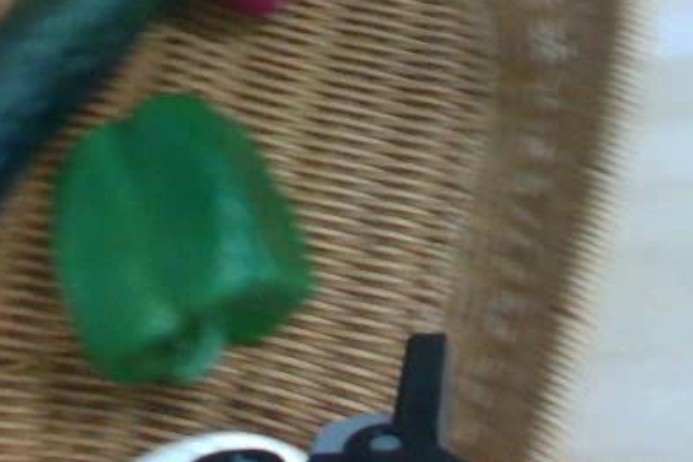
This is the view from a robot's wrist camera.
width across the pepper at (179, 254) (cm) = 7
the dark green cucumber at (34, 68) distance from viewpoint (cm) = 33
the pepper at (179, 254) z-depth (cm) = 31
